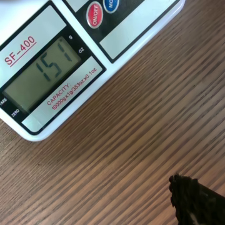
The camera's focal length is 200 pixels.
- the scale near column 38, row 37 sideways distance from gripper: left: 2.6 cm
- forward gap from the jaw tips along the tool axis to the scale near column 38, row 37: 6.1 cm
